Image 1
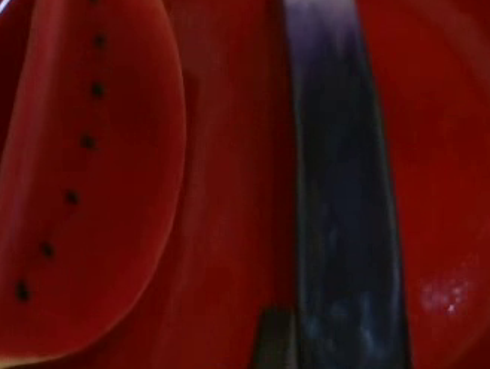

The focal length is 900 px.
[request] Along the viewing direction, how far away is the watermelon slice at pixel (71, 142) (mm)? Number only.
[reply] 291
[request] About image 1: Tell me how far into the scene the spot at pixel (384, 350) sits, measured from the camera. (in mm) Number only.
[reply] 286
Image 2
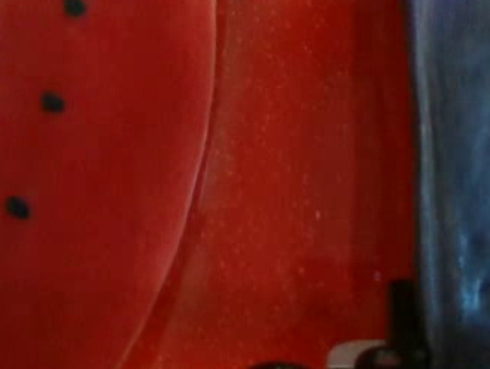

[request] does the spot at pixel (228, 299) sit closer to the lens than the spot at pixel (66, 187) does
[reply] no
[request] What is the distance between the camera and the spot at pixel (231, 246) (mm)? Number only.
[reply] 214
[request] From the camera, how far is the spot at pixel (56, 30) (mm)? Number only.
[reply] 160
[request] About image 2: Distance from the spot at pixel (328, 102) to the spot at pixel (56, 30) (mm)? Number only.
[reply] 78
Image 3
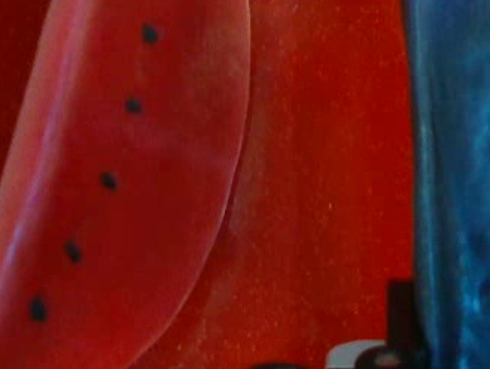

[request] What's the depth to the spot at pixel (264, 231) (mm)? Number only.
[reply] 265
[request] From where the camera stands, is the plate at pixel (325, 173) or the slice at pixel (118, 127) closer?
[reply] slice
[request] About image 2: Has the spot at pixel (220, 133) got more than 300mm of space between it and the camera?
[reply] no
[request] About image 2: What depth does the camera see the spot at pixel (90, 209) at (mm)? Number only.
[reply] 174
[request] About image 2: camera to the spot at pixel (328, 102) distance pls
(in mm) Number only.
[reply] 217
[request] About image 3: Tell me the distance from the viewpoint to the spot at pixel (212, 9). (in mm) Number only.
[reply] 237
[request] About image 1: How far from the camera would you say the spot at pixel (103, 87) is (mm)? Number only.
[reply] 304
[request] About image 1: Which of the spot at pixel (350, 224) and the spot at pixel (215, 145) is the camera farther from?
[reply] spot at pixel (215, 145)
